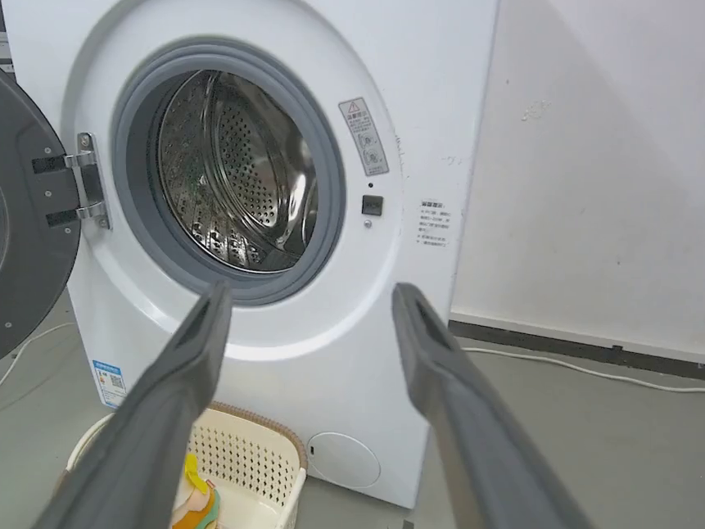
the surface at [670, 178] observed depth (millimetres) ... 836
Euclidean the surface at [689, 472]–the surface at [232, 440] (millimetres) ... 786
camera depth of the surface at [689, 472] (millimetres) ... 717
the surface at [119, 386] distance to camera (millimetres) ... 683
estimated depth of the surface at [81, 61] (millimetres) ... 505
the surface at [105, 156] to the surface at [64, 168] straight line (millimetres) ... 56
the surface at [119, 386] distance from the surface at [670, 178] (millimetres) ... 1103
